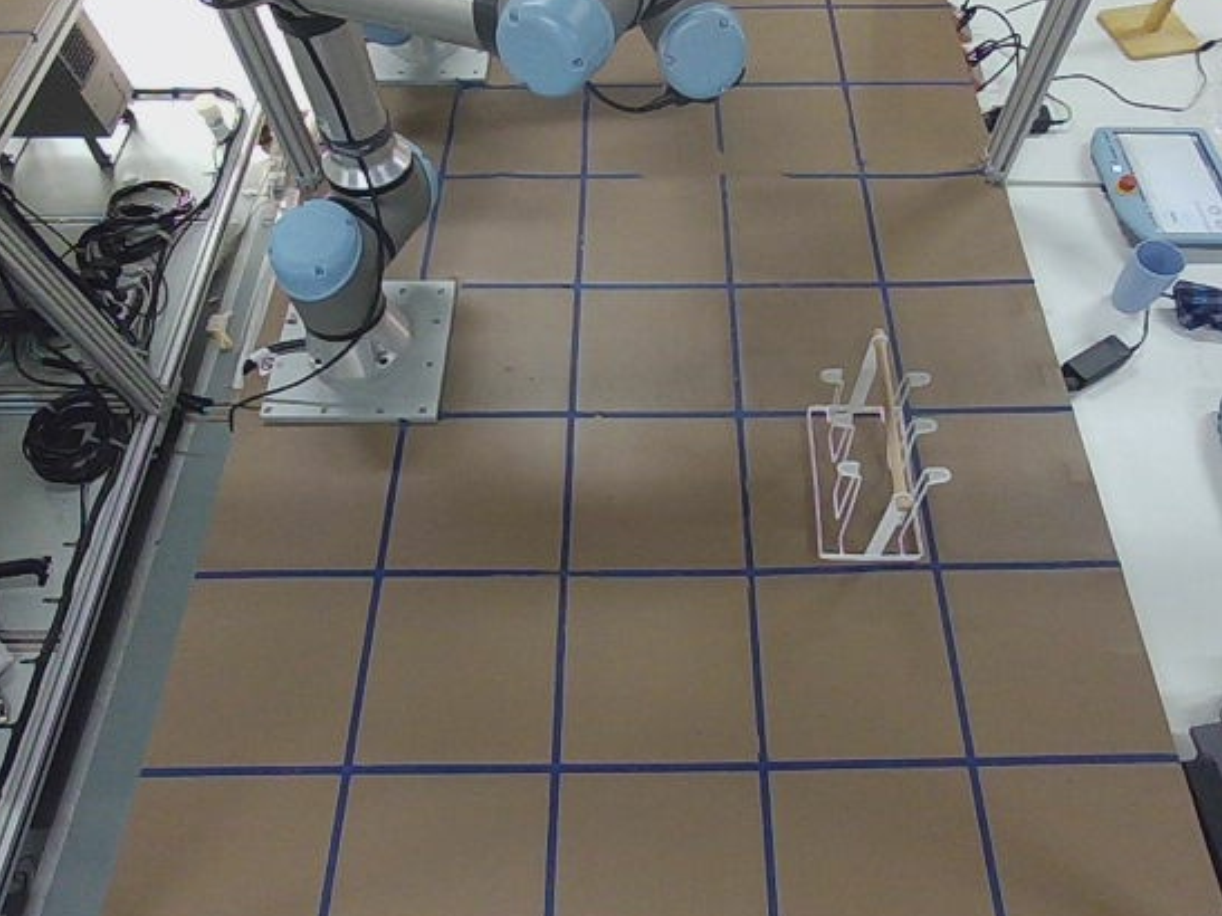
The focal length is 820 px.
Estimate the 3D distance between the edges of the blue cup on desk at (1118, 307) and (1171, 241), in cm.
12.5
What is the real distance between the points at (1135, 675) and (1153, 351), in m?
0.585
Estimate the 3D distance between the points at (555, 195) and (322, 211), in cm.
45.4
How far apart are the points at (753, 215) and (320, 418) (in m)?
0.756
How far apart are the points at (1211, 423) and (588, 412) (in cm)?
94.4
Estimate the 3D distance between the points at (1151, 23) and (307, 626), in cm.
196.7
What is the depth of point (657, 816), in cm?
91.6
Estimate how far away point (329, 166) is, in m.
1.063
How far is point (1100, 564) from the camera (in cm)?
105.8
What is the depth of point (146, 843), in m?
0.907
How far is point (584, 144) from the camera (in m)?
1.455
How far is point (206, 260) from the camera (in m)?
2.199
